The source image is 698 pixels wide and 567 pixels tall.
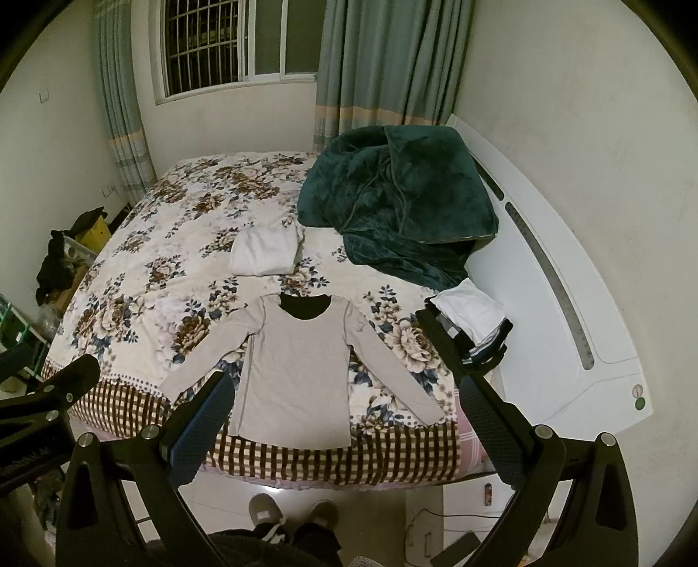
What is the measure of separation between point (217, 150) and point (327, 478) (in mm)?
2217

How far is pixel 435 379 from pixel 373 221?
2.291 ft

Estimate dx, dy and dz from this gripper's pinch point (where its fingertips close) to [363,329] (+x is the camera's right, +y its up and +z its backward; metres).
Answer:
(0.044, -0.060, -0.592)

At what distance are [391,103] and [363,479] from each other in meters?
1.895

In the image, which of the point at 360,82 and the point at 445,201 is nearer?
the point at 445,201

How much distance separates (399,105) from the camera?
4.477 feet

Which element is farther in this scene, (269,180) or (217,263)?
(269,180)

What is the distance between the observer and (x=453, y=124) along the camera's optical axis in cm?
137.3

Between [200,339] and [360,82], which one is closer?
[200,339]

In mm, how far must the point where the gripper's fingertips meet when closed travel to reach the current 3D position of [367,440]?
507

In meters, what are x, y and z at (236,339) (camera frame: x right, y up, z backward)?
(-0.292, -0.122, -0.667)

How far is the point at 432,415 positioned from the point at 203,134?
2289 millimetres

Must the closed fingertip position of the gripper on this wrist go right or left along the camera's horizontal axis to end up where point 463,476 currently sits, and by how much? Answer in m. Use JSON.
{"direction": "right", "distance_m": 0.284}

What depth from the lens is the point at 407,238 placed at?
103.3 centimetres

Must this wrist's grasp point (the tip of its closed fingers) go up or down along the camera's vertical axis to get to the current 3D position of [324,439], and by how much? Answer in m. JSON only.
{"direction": "down", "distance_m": 0.285}

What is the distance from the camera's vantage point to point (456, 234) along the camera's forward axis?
3.297 feet

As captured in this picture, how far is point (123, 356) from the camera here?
58.2cm

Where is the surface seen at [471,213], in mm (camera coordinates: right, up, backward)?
(518, 334, -991)

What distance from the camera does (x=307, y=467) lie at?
48.8cm

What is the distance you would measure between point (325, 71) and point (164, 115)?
129.2 cm

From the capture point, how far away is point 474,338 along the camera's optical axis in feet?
2.423

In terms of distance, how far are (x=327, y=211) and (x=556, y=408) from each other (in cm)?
112.8

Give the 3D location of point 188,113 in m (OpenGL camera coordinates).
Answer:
(-1.216, 1.391, -1.449)

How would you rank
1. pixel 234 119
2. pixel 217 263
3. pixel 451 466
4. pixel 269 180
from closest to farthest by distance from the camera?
1. pixel 451 466
2. pixel 217 263
3. pixel 269 180
4. pixel 234 119

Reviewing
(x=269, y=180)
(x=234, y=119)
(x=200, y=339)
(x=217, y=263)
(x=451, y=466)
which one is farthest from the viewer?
(x=234, y=119)

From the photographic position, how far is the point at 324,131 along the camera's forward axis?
5.301 ft

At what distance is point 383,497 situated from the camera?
35.72 inches
